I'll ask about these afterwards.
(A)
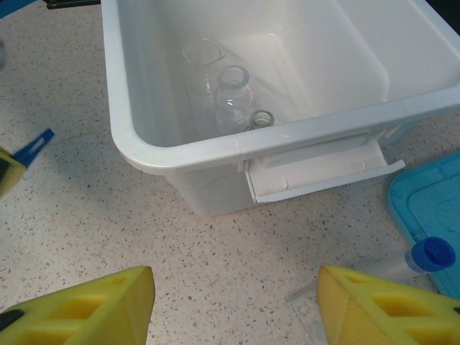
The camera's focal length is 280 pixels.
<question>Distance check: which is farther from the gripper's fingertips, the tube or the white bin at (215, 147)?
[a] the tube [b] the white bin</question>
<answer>a</answer>
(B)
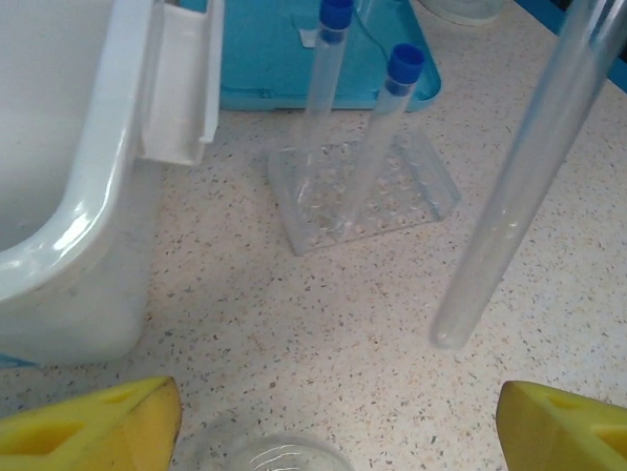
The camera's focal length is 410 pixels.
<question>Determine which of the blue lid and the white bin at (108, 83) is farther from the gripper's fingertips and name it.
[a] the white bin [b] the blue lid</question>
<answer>b</answer>
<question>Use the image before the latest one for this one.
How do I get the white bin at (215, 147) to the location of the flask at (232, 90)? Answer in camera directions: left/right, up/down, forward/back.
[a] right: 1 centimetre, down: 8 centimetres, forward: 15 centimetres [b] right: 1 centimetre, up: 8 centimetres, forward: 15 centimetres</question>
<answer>b</answer>
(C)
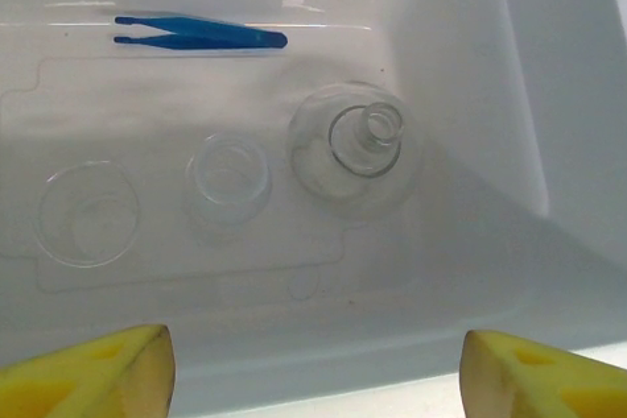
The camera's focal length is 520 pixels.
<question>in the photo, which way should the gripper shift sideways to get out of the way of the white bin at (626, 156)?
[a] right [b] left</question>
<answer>b</answer>
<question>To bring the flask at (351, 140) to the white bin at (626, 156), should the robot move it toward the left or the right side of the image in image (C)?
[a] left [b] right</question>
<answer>b</answer>
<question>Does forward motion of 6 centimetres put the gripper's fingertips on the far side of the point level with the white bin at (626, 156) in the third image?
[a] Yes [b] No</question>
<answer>b</answer>
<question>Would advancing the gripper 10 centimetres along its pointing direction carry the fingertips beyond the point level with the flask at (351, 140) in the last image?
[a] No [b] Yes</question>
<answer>a</answer>
